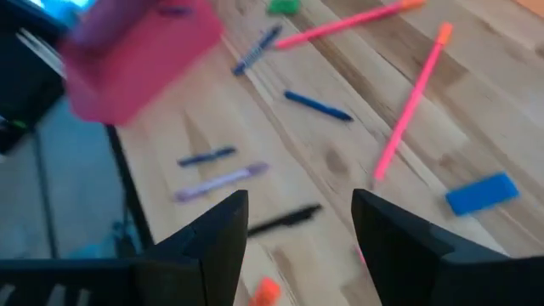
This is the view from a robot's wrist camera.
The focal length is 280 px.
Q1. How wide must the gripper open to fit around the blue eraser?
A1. Best guess: 0.9 inches.

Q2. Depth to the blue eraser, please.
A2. Around 8.9 inches.

